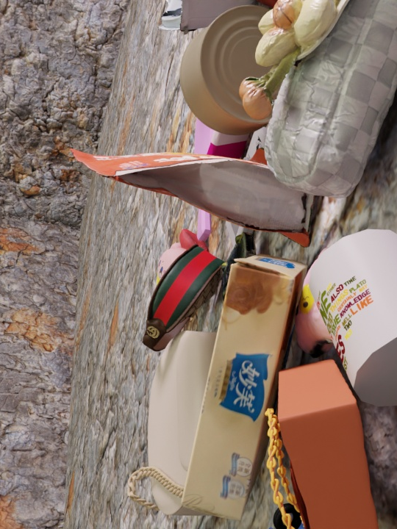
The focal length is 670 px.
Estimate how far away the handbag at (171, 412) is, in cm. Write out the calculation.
Opposite edges: (181, 331), (170, 514)
True span ≈ 22.0 cm
Span in pixels = √((181 − 170)² + (514 − 331)²) = 183 px
Distance = focal length × true span / span in pixels = 670 × 22.0 / 183 = 80.5 cm
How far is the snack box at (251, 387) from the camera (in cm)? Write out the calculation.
Opposite edges: (271, 256), (214, 516)
True span ≈ 23.9 cm
Span in pixels = √((271 − 214)² + (516 − 256)²) = 266 px
Distance = focal length × true span / span in pixels = 670 × 23.9 / 266 = 60.2 cm
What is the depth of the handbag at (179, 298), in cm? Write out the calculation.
Opposite edges: (219, 258), (143, 344)
True span ≈ 15.0 cm
Span in pixels = √((219 − 143)² + (344 − 258)²) = 115 px
Distance = focal length × true span / span in pixels = 670 × 15.0 / 115 = 87.4 cm
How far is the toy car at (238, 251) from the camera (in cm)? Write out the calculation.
Opposite edges: (247, 229), (220, 299)
True span ≈ 9.0 cm
Span in pixels = √((247 − 220)² + (299 − 229)²) = 75 px
Distance = focal length × true span / span in pixels = 670 × 9.0 / 75 = 80.4 cm
